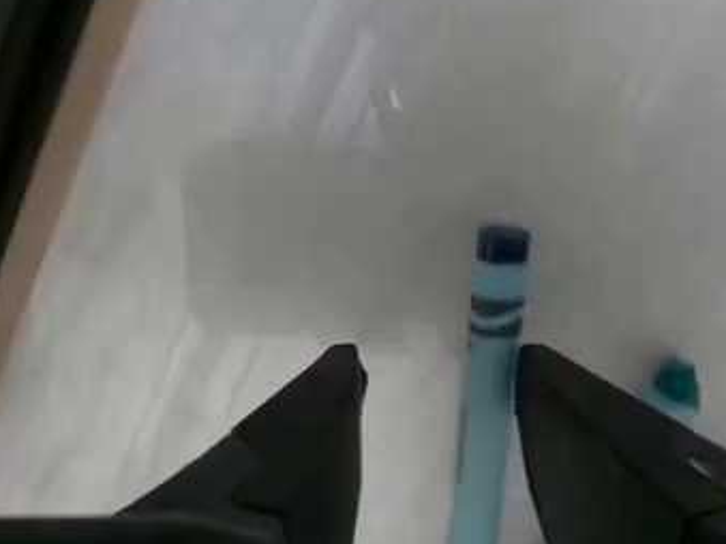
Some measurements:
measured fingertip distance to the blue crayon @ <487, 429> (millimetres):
16
